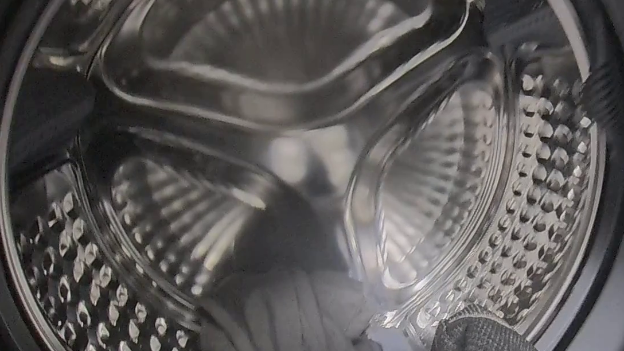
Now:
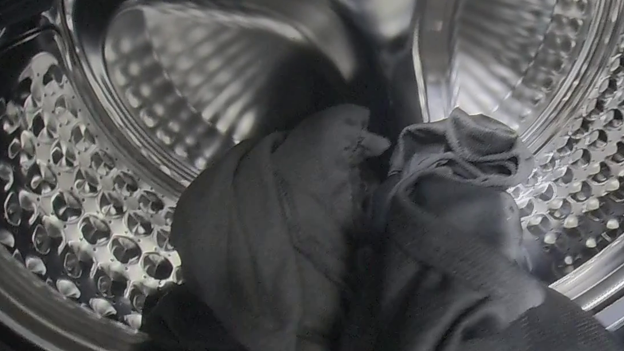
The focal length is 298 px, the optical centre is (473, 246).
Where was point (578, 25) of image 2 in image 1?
[478, 176]
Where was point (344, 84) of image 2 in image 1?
[299, 242]
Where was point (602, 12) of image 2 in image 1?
[496, 165]
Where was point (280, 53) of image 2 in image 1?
[250, 217]
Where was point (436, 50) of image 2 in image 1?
[363, 217]
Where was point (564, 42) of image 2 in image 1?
[467, 191]
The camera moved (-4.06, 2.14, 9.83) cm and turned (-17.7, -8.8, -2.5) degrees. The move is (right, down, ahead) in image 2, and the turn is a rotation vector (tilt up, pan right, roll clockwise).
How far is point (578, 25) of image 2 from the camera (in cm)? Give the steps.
In image 1: (478, 176)
Lens distortion: too large to triangulate
Depth by eye: about 27.8 cm
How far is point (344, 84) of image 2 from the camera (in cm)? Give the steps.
In image 1: (299, 242)
Lens distortion: too large to triangulate
Depth by eye: about 20.1 cm
